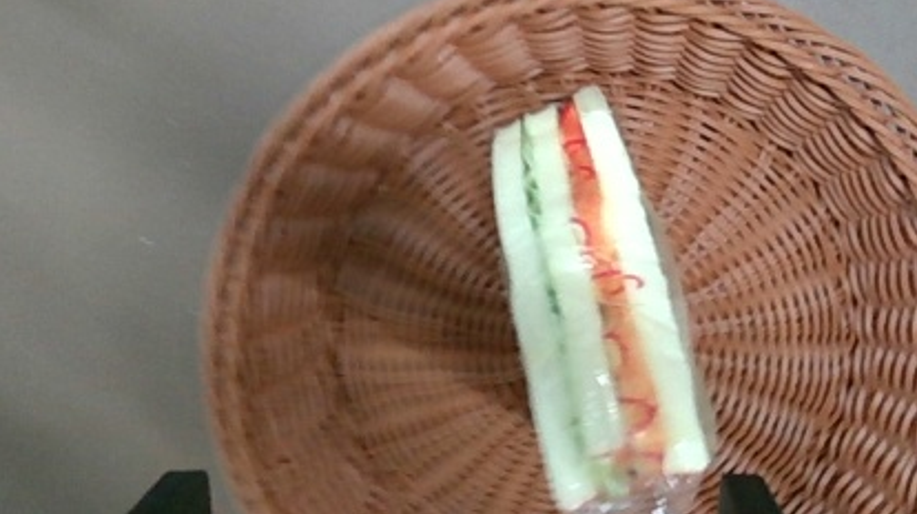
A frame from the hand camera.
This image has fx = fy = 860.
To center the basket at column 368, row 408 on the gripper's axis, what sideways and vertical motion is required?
The alignment correction needed for the basket at column 368, row 408 in the gripper frame is 5.8 cm to the left and 6.5 cm down.
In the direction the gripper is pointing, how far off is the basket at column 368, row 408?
Depth-wise, along the approach, the basket at column 368, row 408 lies in front of the fingers by 19.5 cm.
